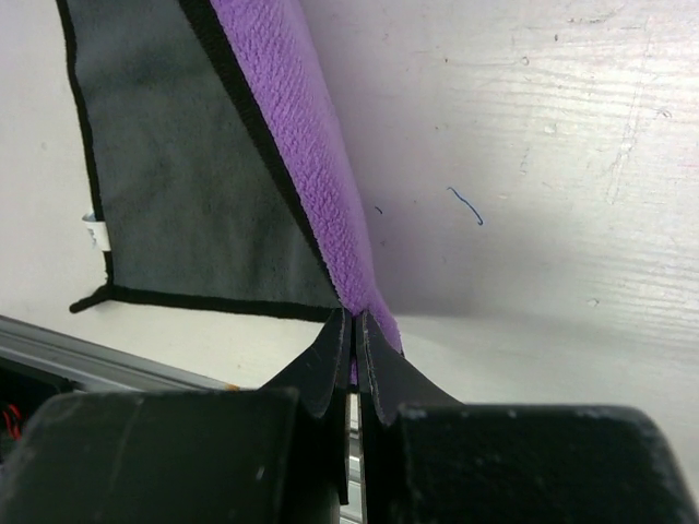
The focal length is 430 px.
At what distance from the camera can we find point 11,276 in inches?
13.94

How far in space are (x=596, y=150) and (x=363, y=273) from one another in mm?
120

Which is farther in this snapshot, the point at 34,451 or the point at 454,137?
the point at 454,137

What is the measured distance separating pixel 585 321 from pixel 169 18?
275 mm

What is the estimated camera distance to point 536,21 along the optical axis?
0.586ft

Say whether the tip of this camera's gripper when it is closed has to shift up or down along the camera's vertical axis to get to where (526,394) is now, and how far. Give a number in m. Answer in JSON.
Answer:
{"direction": "down", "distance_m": 0.045}

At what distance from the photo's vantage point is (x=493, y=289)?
0.210m

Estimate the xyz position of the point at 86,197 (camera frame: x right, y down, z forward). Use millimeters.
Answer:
(-192, -51, 300)

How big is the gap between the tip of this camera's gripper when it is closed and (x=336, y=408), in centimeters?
7.8

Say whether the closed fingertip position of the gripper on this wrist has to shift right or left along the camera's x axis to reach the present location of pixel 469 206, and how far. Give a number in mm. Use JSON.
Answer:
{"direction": "right", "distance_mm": 54}

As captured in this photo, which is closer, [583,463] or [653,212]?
[583,463]

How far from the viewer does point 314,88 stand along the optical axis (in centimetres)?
13.9

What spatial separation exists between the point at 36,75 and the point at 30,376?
0.778ft

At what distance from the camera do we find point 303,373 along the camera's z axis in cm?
8.9

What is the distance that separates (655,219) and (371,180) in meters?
0.128

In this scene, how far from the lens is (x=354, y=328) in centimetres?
12.9

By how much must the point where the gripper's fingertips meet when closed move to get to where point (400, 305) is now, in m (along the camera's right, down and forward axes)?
(0.024, 0.001, 0.080)

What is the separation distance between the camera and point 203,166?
0.257 metres

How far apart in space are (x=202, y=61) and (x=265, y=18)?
0.128m

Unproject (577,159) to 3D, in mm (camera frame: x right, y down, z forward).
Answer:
(95, -47, 184)

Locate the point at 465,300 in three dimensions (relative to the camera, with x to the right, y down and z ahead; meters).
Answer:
(0.054, 0.016, 0.216)

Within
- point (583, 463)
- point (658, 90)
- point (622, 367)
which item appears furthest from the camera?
point (622, 367)

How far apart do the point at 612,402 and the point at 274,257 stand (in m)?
0.189

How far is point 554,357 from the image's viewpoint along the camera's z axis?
206 millimetres

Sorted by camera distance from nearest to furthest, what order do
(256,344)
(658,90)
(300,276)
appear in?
1. (658,90)
2. (300,276)
3. (256,344)

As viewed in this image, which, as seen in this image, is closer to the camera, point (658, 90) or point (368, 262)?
point (368, 262)

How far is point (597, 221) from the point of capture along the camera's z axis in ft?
0.612
